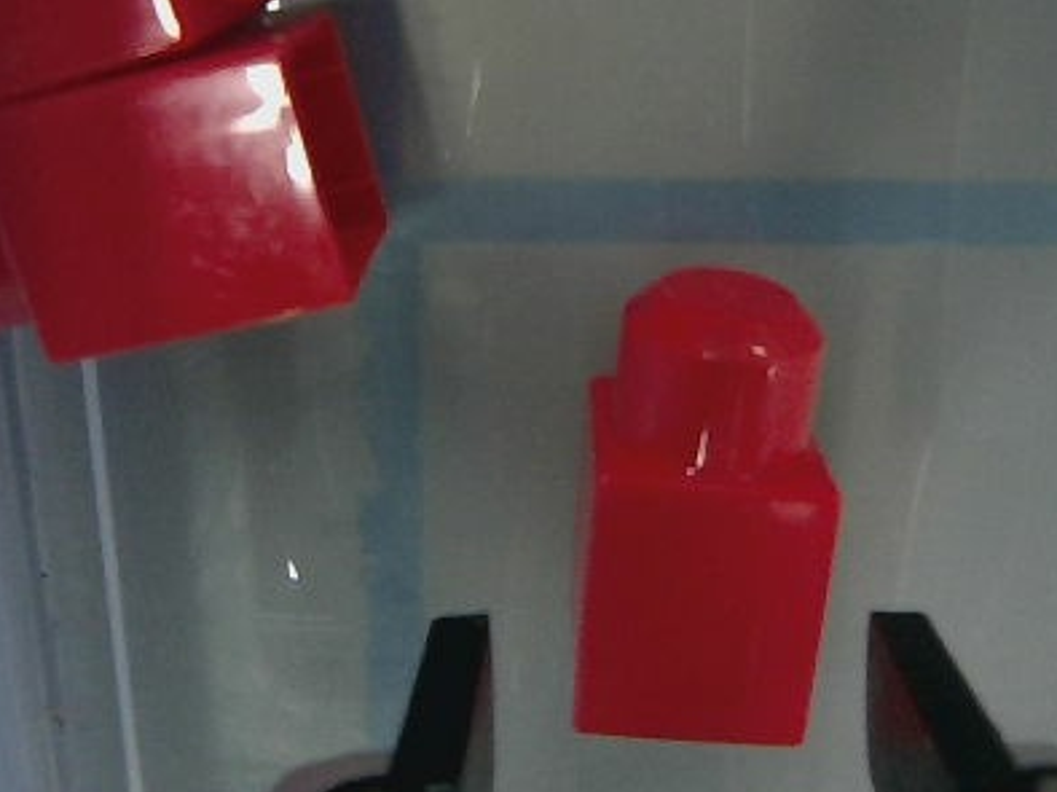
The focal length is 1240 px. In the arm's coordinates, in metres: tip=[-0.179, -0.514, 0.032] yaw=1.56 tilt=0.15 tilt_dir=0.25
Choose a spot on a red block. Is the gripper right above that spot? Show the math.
Red block: at (704, 516)
Spot straight below the gripper: (677, 685)
Gap right in the picture ≈ 0.003 m
Gap up in the picture ≈ 0.027 m
Picture right, in the arm's axes = (cos(yaw), sin(yaw)) = (cos(1.56), sin(1.56)) = (0.011, 1.000)
Picture up, in the arm's axes = (-sin(yaw), cos(yaw)) = (-1.000, 0.011)
Move = gap right × picture right + gap up × picture up = 0.003 × (0.011, 1.000) + 0.027 × (-1.000, 0.011) = (-0.027, 0.003) m
New position = tip + move = (-0.179, -0.514) + (-0.027, 0.003) = (-0.206, -0.511) m
Length of the move = √((-0.027)² + 0.003²) = 0.027 m
Lined up (within 0.02 m)? 0.027 ≥ 0.02, so no
